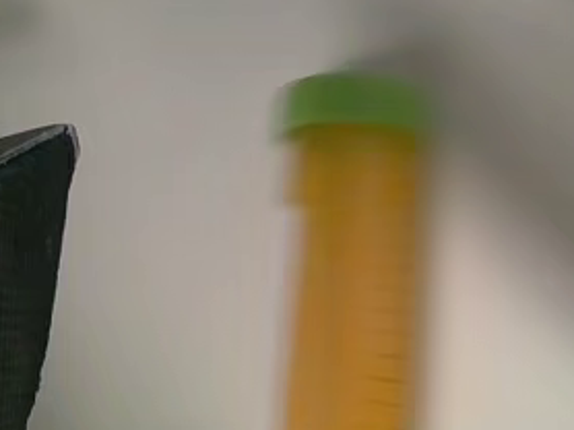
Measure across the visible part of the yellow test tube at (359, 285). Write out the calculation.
Physical span ~ 2.5 cm
Endpoints: (297, 283), (417, 287)
Span in pixels = sqrt((417 - 297)**2 + (287 - 283)**2) = 120 px
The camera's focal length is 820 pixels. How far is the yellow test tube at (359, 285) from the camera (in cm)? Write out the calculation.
Depth = focal length * physical span / span in pixels = 820 * 2.5 / 120 = 17.1 cm
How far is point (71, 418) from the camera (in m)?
0.19
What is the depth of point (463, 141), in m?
0.19
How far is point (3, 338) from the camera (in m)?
0.08
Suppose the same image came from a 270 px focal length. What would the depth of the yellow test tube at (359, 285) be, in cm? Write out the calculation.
Depth = focal length * physical span / span in pixels = 270 * 2.5 / 120 = 5.6 cm
